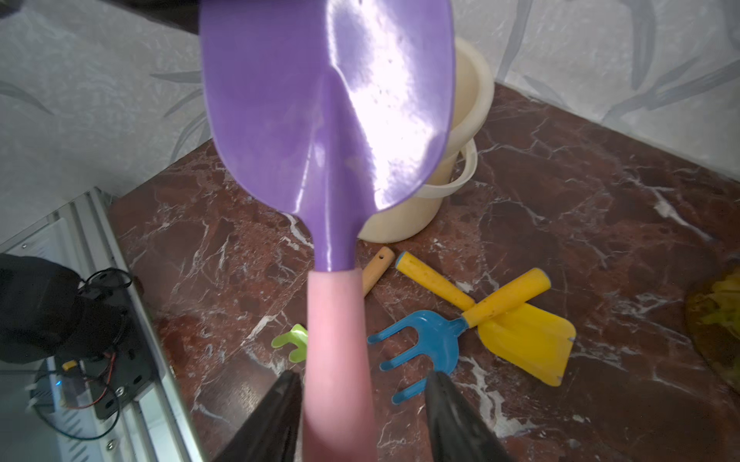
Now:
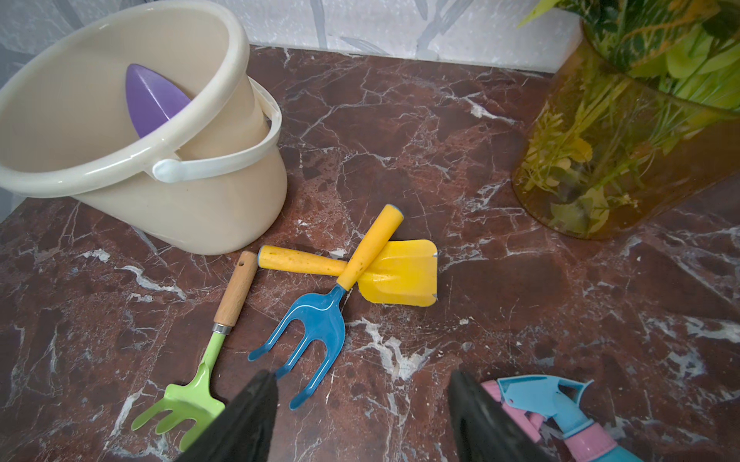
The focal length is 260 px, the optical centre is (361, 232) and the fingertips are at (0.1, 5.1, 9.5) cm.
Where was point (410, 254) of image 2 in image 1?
[542, 325]
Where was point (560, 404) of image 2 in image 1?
out of view
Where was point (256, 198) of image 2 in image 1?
[421, 211]
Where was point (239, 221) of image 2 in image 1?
[395, 224]
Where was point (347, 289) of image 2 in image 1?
[470, 327]
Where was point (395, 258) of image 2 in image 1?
[524, 320]
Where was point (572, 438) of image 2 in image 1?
out of view
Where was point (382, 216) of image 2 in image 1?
[527, 277]
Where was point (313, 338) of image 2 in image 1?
[423, 352]
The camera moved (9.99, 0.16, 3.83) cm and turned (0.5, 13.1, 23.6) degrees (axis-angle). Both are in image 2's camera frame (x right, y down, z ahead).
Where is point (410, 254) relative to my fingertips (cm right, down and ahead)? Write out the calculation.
Same point in image 1: (542, 325)
Lens distortion: small
Without the rotation = (542, 325) rotated by (-0.5, -13.1, -23.6) degrees = (485, 256)
Parallax in x = 485 − 410 = 75 px
Pixels from centre = 485 − 361 = 124 px
Depth = (focal length × move right − pixels from centre × move ahead) ÷ parallax = (260 × 9.99 − 124 × 3.83) ÷ 75 = (2597.4 − 474.92) ÷ 75 = 2122.48 ÷ 75 = 28.3 cm
Right of the camera ≈ 5.4 cm
Down from the camera ≈ 2.2 cm
Offset = (right, down, depth) − fingertips = (5.4, 2.2, 28.3) − (0.1, 5.1, 9.5) = (5.3, -2.9, 18.8) cm
Between the fingers? no
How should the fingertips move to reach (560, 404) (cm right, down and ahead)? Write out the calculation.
Same point in image 1: out of view, so can't triangulate
Depth ≈ 21.5 cm
Right of the camera ≈ 16.6 cm
Down from the camera ≈ 13.3 cm
Offset = (right, down, depth) − fingertips = (16.6, 13.3, 21.5) − (0.1, 5.1, 9.5) = (16.5, 8.2, 12.0) cm
Between the fingers? no
